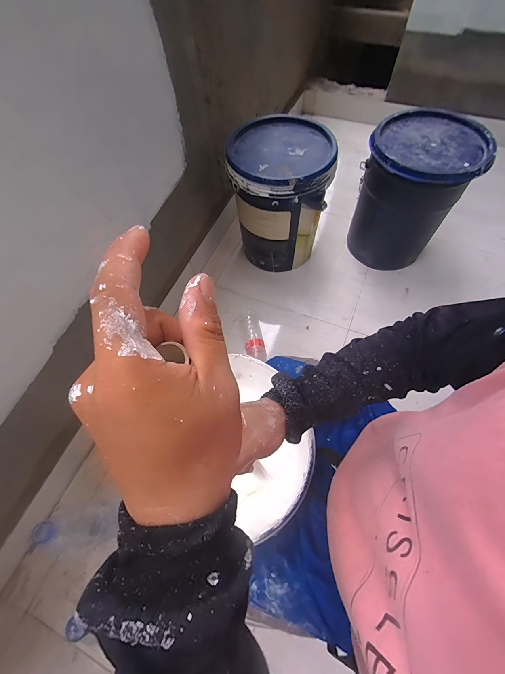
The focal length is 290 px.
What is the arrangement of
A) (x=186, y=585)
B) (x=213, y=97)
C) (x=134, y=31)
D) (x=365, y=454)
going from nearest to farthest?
(x=186, y=585), (x=365, y=454), (x=134, y=31), (x=213, y=97)

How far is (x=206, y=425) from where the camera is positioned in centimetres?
12.7

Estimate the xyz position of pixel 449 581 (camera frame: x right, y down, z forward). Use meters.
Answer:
(0.135, 0.167, 0.199)

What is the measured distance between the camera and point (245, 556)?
14.5cm

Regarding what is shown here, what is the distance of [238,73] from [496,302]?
1.016 meters

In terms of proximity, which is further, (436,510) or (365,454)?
(365,454)

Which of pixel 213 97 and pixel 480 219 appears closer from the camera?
pixel 213 97

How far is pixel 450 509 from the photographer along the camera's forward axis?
212mm

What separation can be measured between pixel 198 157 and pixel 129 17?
13.28 inches

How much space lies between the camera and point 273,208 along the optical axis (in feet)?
2.630

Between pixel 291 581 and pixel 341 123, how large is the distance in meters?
1.789

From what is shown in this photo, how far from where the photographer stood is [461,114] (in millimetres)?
1126

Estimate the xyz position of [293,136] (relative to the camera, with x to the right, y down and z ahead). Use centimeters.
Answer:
(11.7, -56.8, 82.2)

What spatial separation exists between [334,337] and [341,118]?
1218mm

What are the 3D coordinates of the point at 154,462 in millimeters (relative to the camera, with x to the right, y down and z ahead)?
(-40, 51, 118)

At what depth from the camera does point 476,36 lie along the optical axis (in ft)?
3.403

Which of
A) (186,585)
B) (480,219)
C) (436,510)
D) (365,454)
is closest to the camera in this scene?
(186,585)

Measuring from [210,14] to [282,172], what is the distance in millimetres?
414

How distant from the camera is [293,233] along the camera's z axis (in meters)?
0.897

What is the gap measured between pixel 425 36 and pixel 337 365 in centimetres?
157.7

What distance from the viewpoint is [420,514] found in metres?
0.253

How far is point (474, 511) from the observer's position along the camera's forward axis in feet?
0.626
